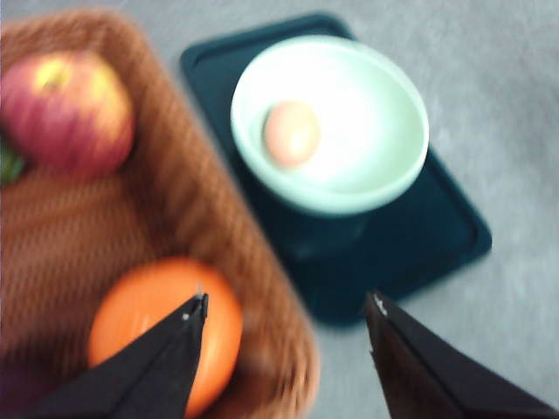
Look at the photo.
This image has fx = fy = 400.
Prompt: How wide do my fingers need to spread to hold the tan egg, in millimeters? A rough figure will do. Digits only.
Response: 44

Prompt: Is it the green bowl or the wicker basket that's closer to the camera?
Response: wicker basket

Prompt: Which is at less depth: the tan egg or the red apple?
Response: red apple

